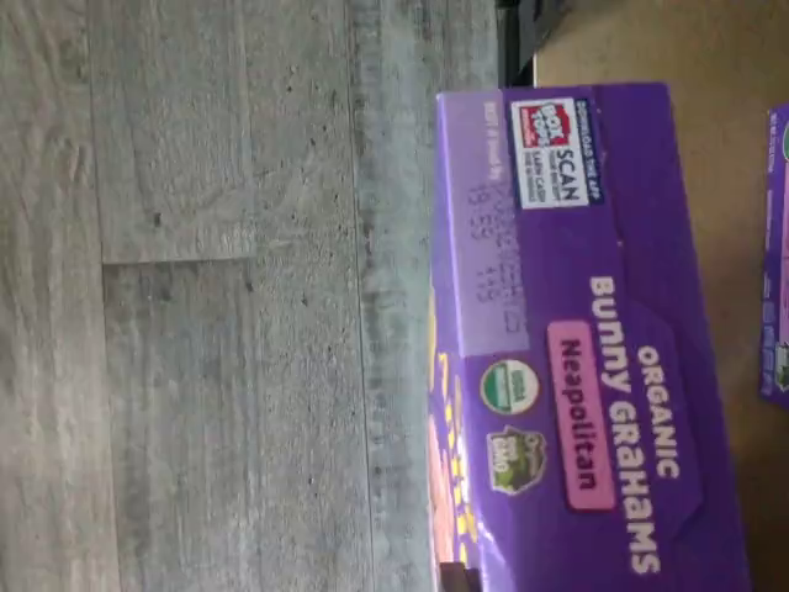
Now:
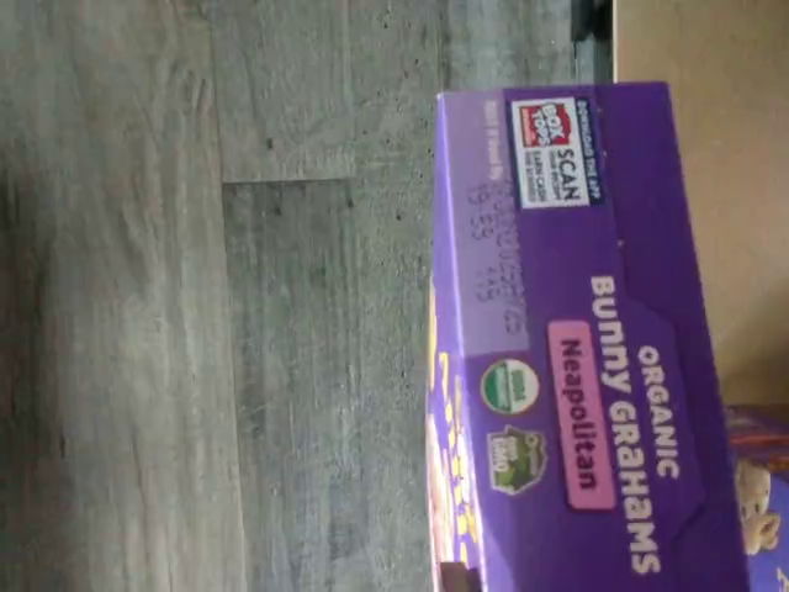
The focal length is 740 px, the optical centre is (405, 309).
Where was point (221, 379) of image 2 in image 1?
[99, 487]
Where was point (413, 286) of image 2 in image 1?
[322, 380]
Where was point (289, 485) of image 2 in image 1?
out of view
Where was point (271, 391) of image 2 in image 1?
[157, 501]
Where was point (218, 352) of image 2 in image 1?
[96, 456]
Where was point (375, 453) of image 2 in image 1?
[277, 572]
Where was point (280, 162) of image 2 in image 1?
[169, 239]
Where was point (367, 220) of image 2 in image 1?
[269, 304]
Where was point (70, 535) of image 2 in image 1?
out of view
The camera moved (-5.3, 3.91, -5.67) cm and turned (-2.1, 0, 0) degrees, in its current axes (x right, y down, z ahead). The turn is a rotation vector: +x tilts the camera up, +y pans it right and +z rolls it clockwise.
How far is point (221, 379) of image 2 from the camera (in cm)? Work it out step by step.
Same point in image 1: (99, 487)
Lens distortion: small
Without the rotation = (99, 487) rotated by (2.1, 0, 0) degrees = (101, 459)
Shift in x = 101 − 221 = -120 px
Pixels from centre = 101 − 405 = -304 px
Depth = (focal length × move right − pixels from centre × move ahead) ÷ shift = (740 × (-5.3) − (-304) × (-5.67)) ÷ (-120) = (-3922 − 1723.68) ÷ (-120) = -5645.68 ÷ (-120) = 47.0 cm
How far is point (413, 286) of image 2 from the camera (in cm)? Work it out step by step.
Same point in image 1: (322, 380)
Lens distortion: small
Without the rotation = (322, 380) rotated by (2.1, 0, 0) degrees = (322, 353)
Shift in x = 322 − 413 = -91 px
Pixels from centre = 322 − 405 = -83 px
Depth = (focal length × move right − pixels from centre × move ahead) ÷ shift = (740 × (-5.3) − (-83) × (-5.67)) ÷ (-91) = (-3922 − 470.61) ÷ (-91) = -4392.61 ÷ (-91) = 48.3 cm
